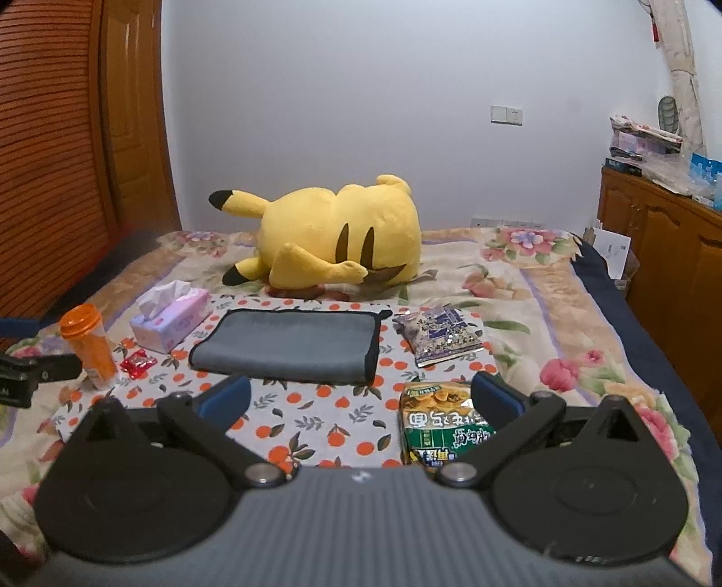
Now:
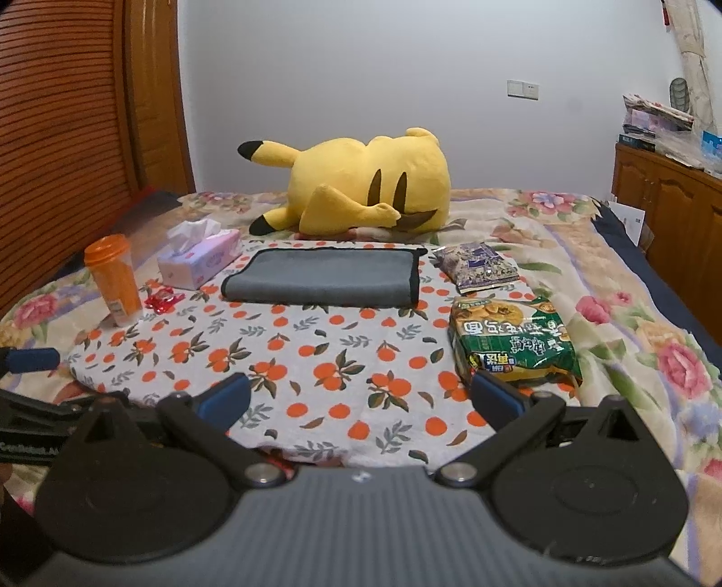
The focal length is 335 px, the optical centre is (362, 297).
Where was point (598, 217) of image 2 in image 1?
[578, 257]
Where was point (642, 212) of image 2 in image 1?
[627, 239]
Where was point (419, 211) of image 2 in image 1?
[387, 267]
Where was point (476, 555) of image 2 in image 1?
on the gripper
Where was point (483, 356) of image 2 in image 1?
[423, 452]
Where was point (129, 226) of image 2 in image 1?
[106, 274]
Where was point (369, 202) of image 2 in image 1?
[336, 258]
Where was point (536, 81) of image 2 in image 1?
[520, 106]
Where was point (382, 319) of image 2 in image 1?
[337, 399]
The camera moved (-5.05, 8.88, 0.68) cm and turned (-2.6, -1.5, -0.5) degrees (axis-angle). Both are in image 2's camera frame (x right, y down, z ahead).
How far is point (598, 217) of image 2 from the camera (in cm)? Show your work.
In image 1: (578, 257)
Lens distortion: too large to triangulate
Depth ~ 79.5 cm
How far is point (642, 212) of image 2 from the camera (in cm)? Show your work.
In image 1: (627, 239)
Lens distortion: too large to triangulate
Depth ~ 114.3 cm
